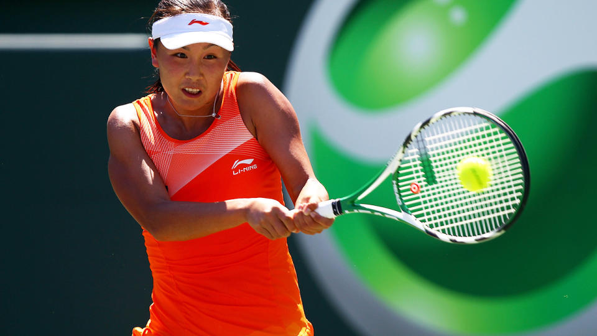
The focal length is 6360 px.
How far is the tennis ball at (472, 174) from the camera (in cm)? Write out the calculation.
Opposite edges: (474, 156), (474, 192)
Actual span ≈ 7.2 cm
Span in pixels = 192 − 156 = 36 px
Distance = focal length × actual span ÷ span in pixels = 6360 × 7.2 ÷ 36 = 1272.0 cm
